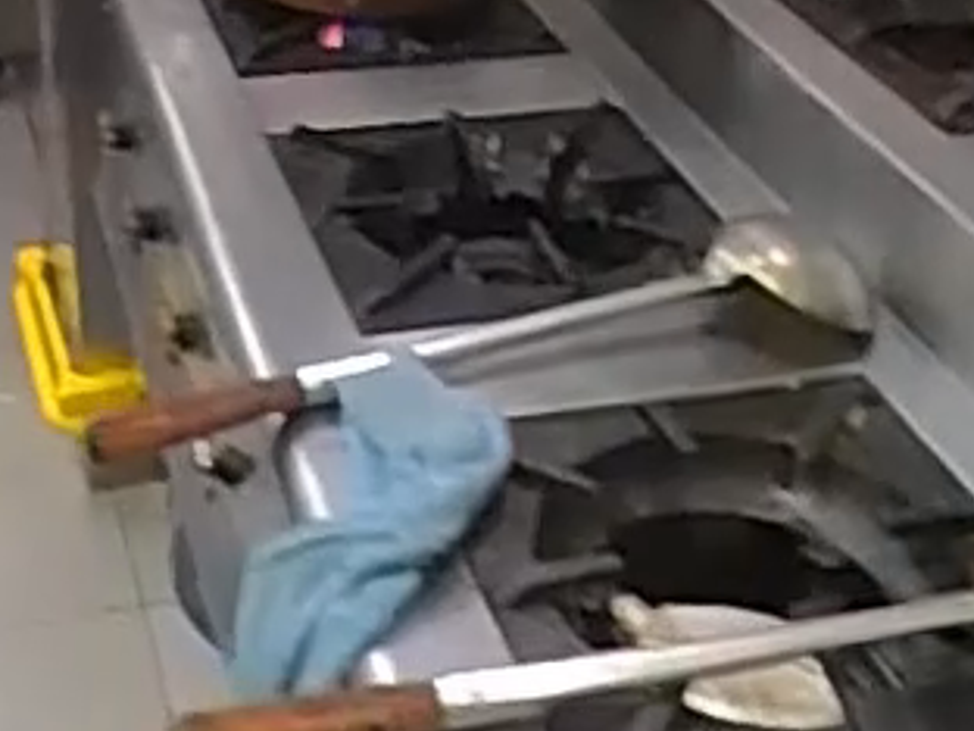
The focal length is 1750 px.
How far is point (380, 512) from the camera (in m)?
0.933
